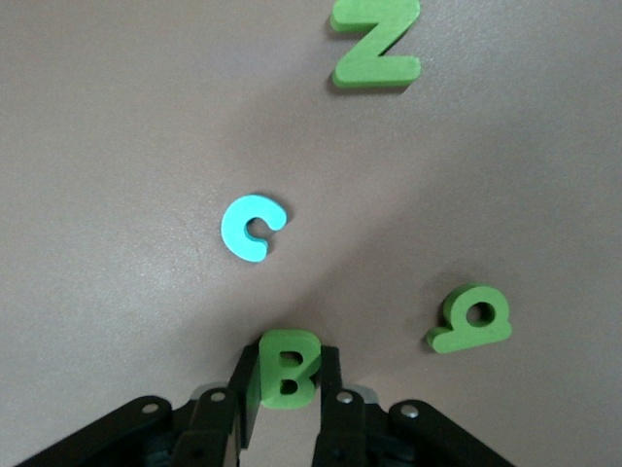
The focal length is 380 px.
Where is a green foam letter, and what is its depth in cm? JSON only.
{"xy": [290, 352], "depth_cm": 16.0}
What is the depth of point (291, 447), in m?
0.163
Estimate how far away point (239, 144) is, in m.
0.146
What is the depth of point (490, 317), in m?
0.153
